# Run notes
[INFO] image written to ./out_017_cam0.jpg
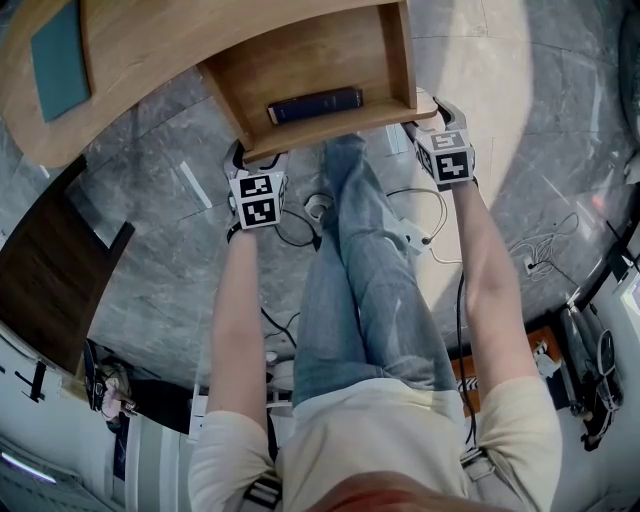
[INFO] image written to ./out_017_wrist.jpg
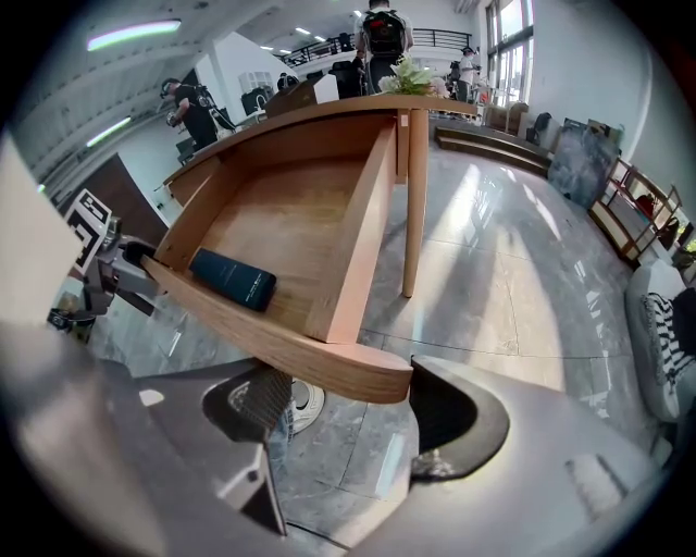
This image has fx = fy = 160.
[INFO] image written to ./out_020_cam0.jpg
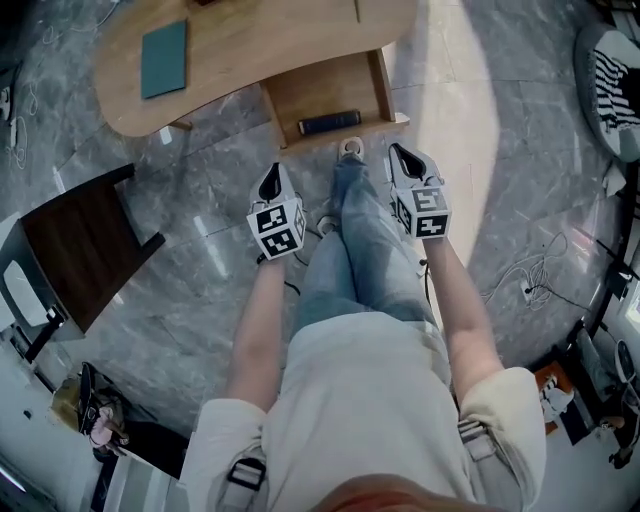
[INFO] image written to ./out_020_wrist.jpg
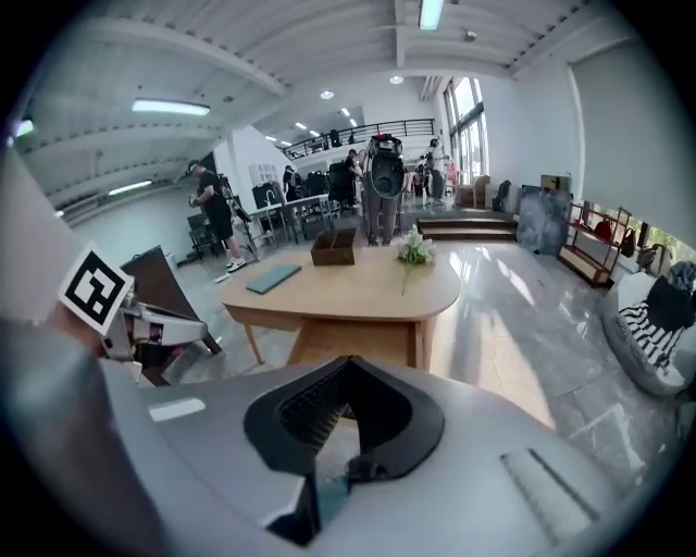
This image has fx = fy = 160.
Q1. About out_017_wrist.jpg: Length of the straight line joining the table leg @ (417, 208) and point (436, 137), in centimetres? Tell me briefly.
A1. approx 229.9 cm

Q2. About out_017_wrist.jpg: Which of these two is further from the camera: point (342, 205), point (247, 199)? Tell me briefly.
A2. Looks like point (247, 199).

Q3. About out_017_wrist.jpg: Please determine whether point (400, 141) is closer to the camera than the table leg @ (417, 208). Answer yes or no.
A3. yes

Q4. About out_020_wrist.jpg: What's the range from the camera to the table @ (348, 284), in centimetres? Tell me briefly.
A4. Around 53.2 cm.

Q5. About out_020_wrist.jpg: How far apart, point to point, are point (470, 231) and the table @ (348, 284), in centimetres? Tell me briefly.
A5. About 228.3 cm, straight-line.

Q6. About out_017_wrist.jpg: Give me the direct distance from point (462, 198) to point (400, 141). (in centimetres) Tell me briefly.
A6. ~82.0 cm

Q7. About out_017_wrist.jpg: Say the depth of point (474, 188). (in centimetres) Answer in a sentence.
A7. It's roughly 81.4 cm from the lens.

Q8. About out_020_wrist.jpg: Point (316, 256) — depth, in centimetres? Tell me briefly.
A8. About 69.0 cm from the camera.

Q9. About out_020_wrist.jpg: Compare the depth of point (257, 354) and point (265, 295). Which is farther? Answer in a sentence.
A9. I think point (257, 354).

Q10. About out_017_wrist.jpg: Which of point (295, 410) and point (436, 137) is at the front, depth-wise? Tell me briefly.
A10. Point (295, 410), I think.

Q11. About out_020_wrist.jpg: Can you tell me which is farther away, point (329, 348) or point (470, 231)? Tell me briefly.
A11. Point (470, 231), I'd say.

